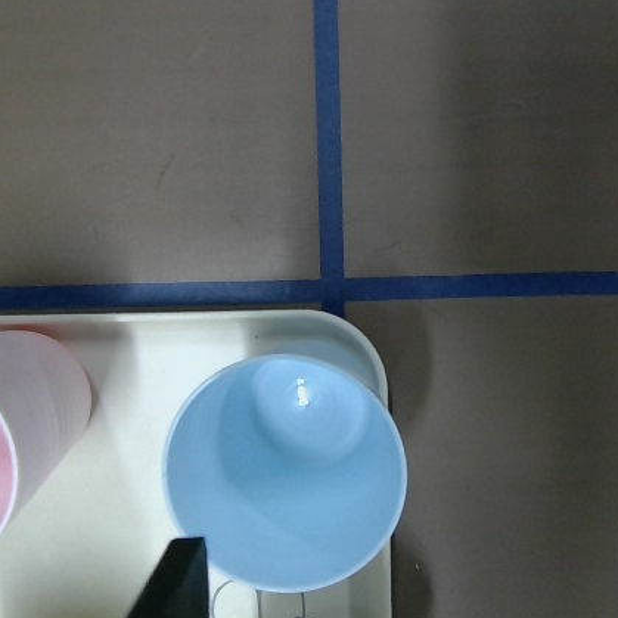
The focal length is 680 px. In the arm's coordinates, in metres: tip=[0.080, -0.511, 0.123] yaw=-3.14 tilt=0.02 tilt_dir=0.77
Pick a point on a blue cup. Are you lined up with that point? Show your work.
Blue cup: at (285, 465)
Where the gripper would land: (410, 456)
Offset right in the picture ≈ -0.048 m
Offset up in the picture ≈ -0.020 m
Picture right, in the arm's axes = (cos(yaw), sin(yaw)) = (cos(-3.14), sin(-3.14)) = (-1.000, -0.002)
Picture up, in the arm's axes = (-sin(yaw), cos(yaw)) = (0.002, -1.000)
Move = offset right × picture right + offset up × picture up = -0.048 × (-1.000, -0.002) + (-0.020) × (0.002, -1.000) = (0.048, 0.020) m
New position = tip + move = (0.080, -0.511) + (0.048, 0.020) = (0.128, -0.491) m
Distance to move = √(0.048² + 0.020²) = 0.052 m
Lined up (within 0.02 m)? 0.052 ≥ 0.02, so no
